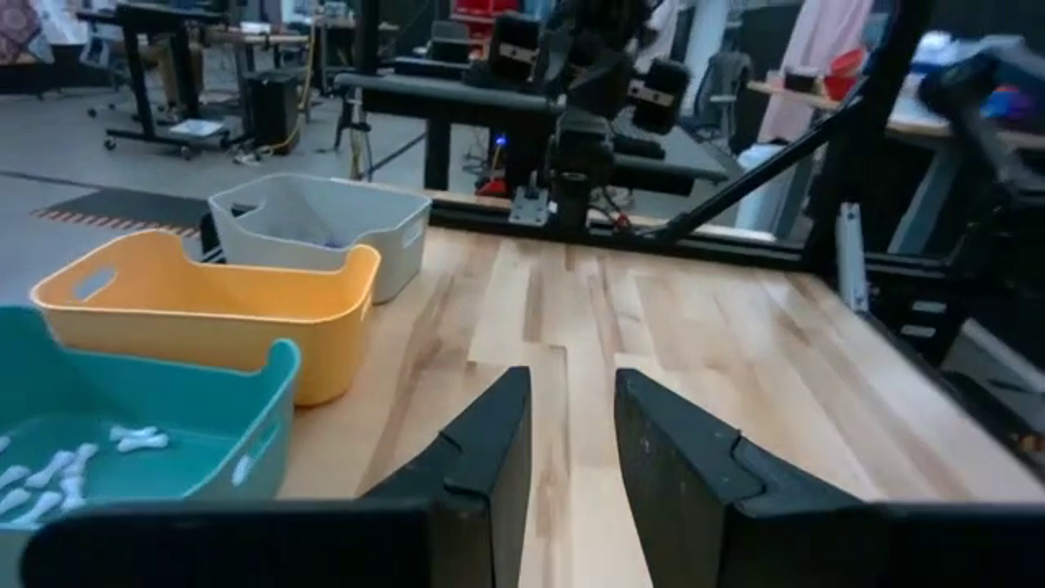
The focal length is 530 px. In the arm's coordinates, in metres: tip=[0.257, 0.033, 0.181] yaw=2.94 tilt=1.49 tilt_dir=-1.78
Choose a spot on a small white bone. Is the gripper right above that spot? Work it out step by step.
Small white bone: pixel (38, 481)
Going straight down, the gripper lands: below the picture
Gap right in the picture ≈ -0.264 m
Gap up in the picture ≈ 0.129 m
Picture right, in the arm's axes = (cos(yaw), sin(yaw)) = (cos(2.94), sin(2.94)) = (-0.980, 0.200)
Picture up, in the arm's axes = (-sin(yaw), cos(yaw)) = (-0.200, -0.980)
Move = gap right × picture right + gap up × picture up = -0.264 × (-0.980, 0.200) + 0.129 × (-0.200, -0.980) = (0.233, -0.179) m
Goal = tip + move = (0.257, 0.033) + (0.233, -0.179) = (0.490, -0.146) m
Distance to move = √(0.233² + (-0.179)²) = 0.294 m
Lined up (within 0.02 m)? 0.294 ≥ 0.02, so no
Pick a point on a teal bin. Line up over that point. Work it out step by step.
Teal bin: pixel (74, 392)
Going straight down, the gripper lands: below the picture
Gap right in the picture ≈ -0.284 m
Gap up in the picture ≈ 0.184 m
Picture right, in the arm's axes = (cos(yaw), sin(yaw)) = (cos(2.94), sin(2.94)) = (-0.980, 0.200)
Picture up, in the arm's axes = (-sin(yaw), cos(yaw)) = (-0.200, -0.980)
Move = gap right × picture right + gap up × picture up = -0.284 × (-0.980, 0.200) + 0.184 × (-0.200, -0.980) = (0.242, -0.237) m
Goal = tip + move = (0.257, 0.033) + (0.242, -0.237) = (0.499, -0.204) m
Distance to move = √(0.242² + (-0.237)²) = 0.339 m
Lined up to begin with (within 0.02 m)? 0.339 ≥ 0.02, so no
